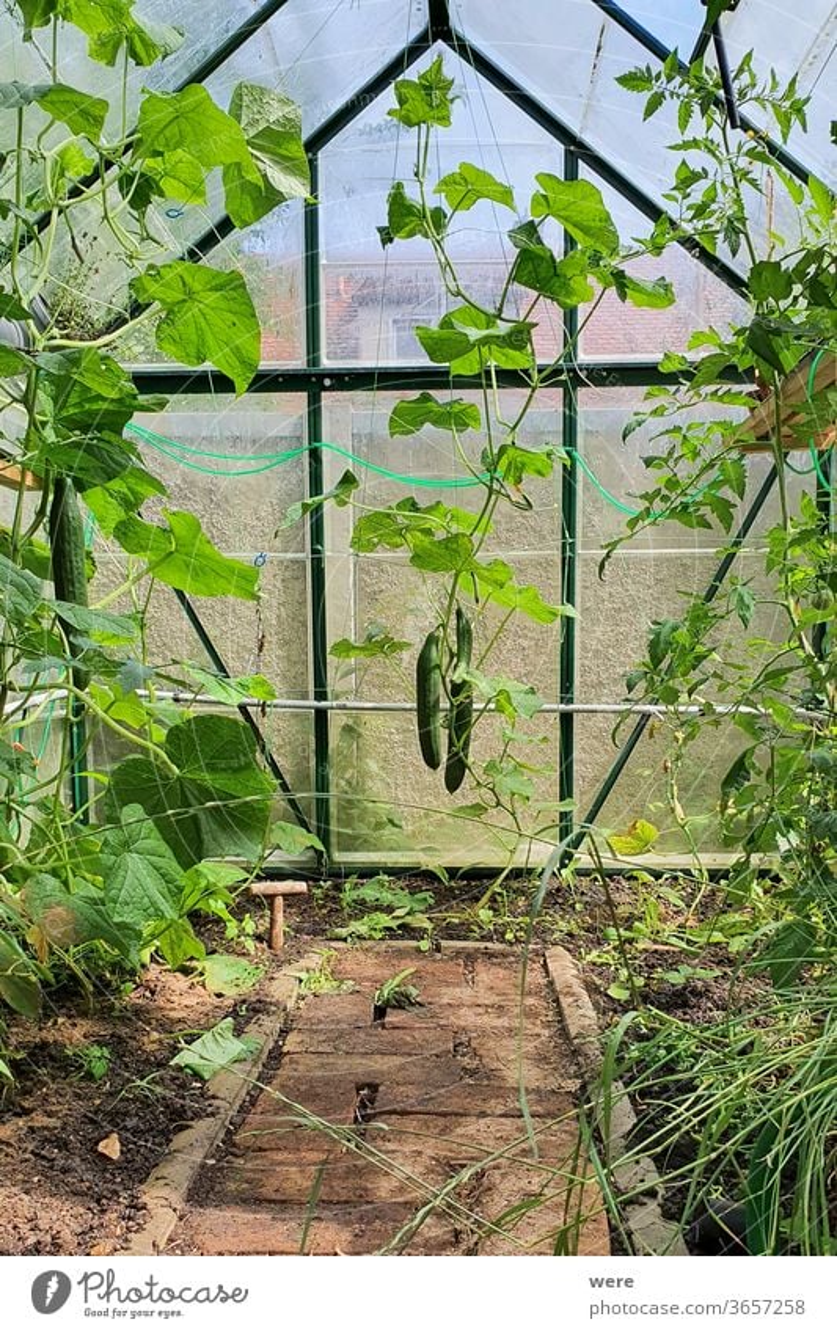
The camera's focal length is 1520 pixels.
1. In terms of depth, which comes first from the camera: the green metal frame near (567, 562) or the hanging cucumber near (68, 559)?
The hanging cucumber
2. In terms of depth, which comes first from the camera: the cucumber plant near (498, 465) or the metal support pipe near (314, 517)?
The cucumber plant
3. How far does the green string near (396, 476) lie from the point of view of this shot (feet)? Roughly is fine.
Approximately 13 feet
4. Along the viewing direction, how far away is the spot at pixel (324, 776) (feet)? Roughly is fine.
Approximately 13 feet
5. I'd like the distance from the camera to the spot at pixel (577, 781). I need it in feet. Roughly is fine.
Approximately 13 feet
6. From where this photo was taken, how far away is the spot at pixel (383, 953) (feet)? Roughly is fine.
Approximately 12 feet
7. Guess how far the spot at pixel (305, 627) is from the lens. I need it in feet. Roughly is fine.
Approximately 13 feet
